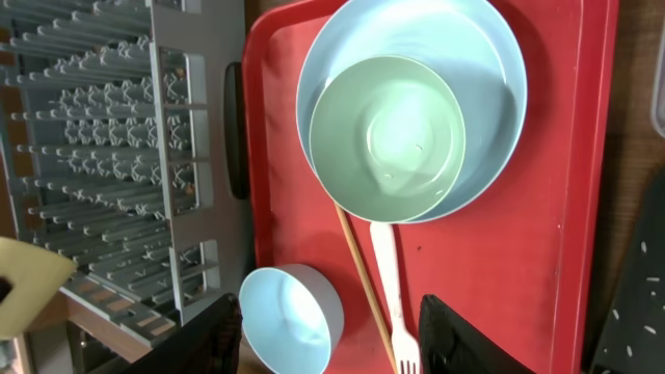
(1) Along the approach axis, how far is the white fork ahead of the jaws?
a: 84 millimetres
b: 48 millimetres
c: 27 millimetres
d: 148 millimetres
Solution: d
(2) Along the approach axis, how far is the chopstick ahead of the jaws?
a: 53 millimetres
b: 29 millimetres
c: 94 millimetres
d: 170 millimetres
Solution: d
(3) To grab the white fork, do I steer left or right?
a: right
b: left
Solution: a
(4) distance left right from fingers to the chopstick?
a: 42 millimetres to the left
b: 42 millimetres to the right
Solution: b
